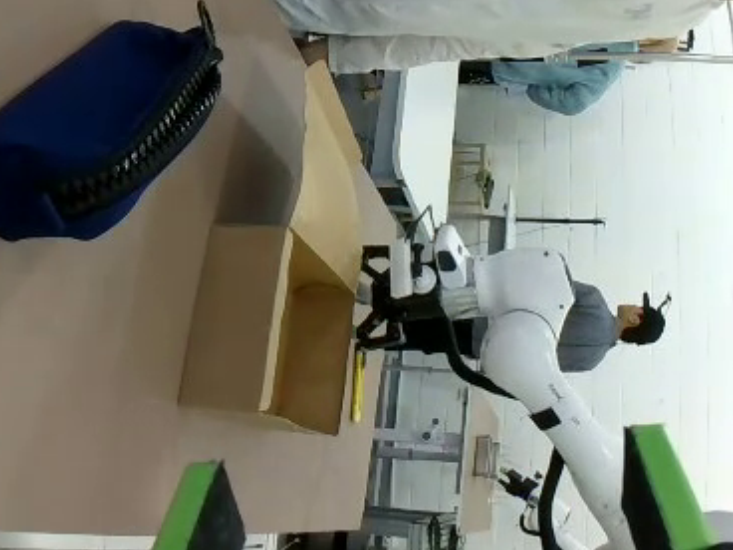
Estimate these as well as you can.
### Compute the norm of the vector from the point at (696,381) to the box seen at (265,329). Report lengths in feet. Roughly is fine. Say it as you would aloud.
thirteen feet

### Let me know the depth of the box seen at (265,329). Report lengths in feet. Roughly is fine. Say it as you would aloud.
two feet

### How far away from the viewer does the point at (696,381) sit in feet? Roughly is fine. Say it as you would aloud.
fourteen feet

